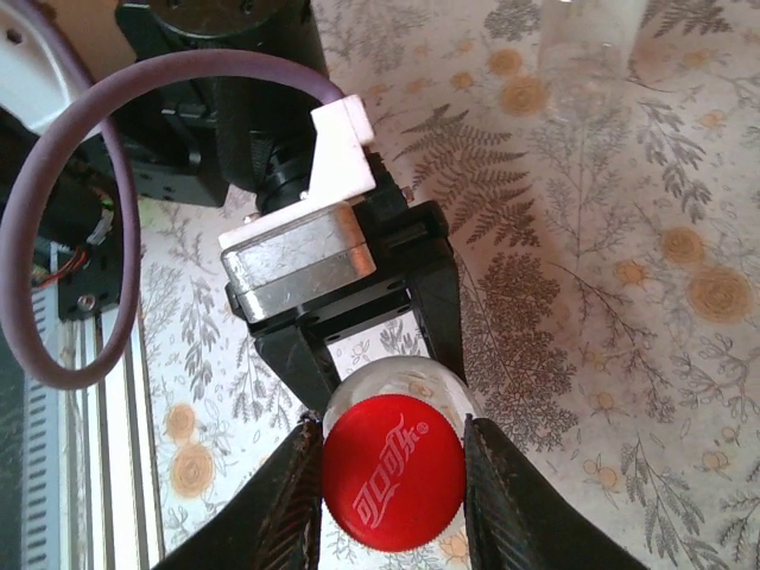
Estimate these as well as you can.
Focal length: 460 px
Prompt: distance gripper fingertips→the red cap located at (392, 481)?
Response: About 8 mm from the red cap located at (392, 481).

